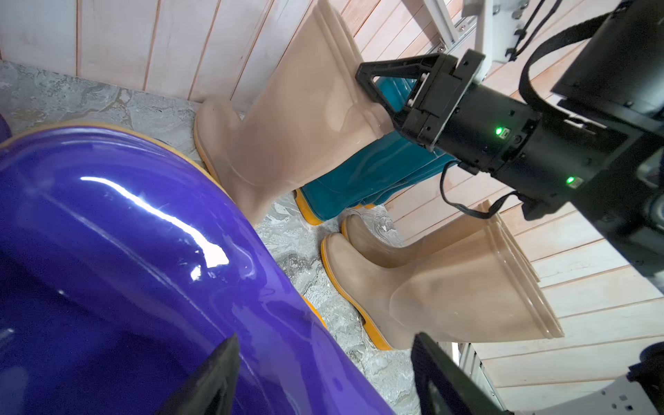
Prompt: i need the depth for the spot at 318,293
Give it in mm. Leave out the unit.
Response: 407

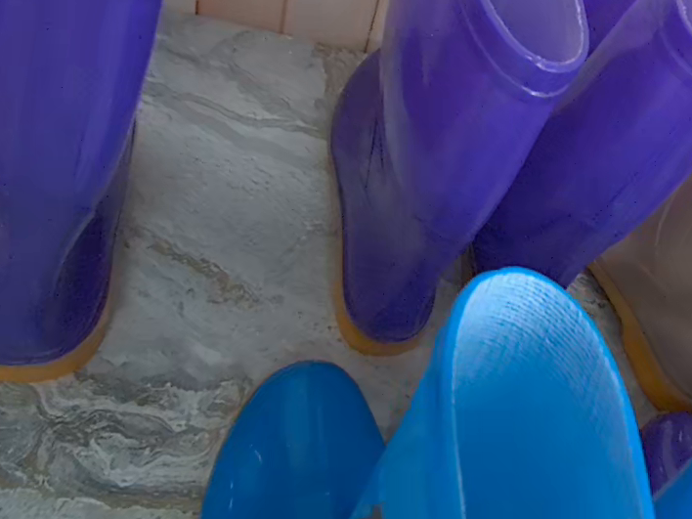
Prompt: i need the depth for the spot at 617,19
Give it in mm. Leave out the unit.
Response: 286

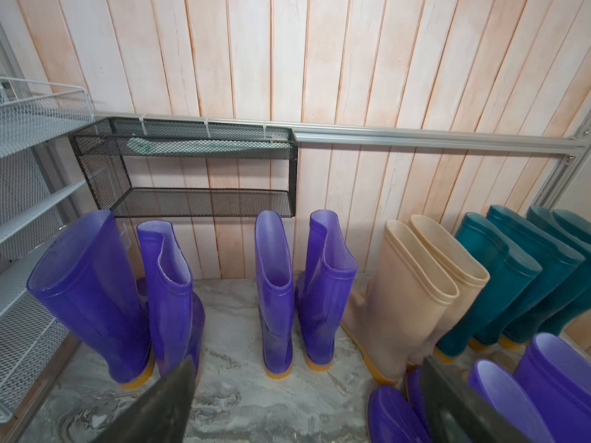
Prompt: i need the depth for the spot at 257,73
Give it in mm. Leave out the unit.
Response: 474

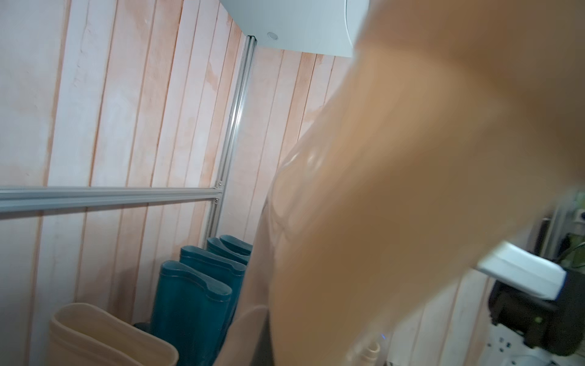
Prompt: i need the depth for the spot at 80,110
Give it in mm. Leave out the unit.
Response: 378

